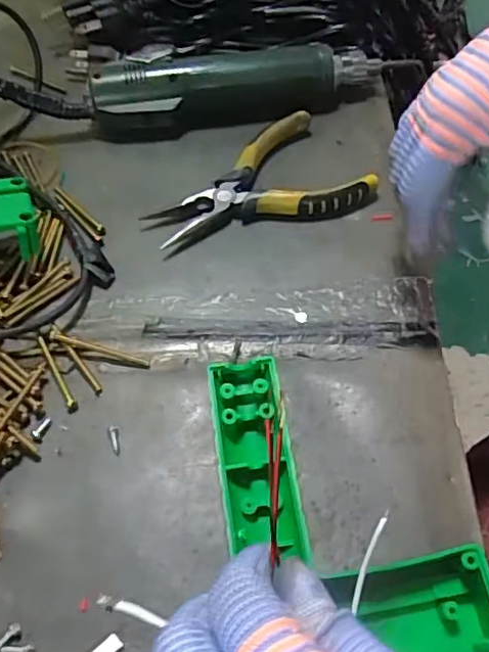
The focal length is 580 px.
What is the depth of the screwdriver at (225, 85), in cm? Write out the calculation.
Edge pixels: (1, 98), (420, 64)
Physical span across the view ≈ 32.0 cm
Span in the image = √((420 − 1)² + (98 − 64)²) = 420 px
Distance = focal length × physical span / span in the image = 580 × 32.0 / 420 = 44.2 cm
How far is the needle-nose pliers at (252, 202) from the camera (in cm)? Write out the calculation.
Edge pixels: (141, 220), (378, 179)
Physical span across the view ≈ 16.3 cm
Span in the image = √((378 − 141)² + (220 − 179)²) = 241 px
Distance = focal length × physical span / span in the image = 580 × 16.3 / 241 = 39.2 cm
